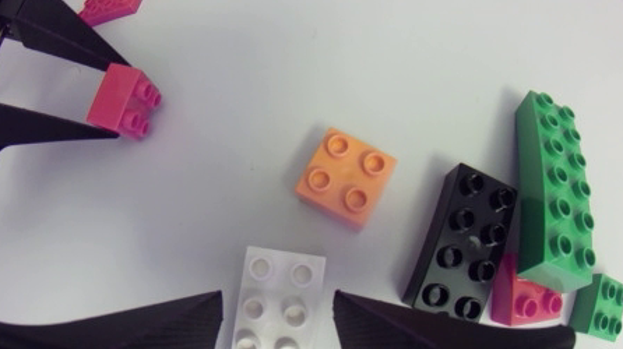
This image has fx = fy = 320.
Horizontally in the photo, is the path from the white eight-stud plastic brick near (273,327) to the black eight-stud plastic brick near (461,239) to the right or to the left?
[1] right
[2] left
[1] right
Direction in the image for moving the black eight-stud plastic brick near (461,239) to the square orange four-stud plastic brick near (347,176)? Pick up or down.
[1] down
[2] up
[2] up
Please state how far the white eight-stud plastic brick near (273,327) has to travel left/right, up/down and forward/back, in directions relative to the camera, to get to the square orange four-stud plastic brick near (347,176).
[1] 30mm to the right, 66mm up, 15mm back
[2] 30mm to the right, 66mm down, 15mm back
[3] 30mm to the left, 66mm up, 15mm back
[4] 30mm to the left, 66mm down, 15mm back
[1] 30mm to the right, 66mm up, 15mm back
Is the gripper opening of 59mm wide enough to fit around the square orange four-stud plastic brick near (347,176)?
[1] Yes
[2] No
[1] Yes
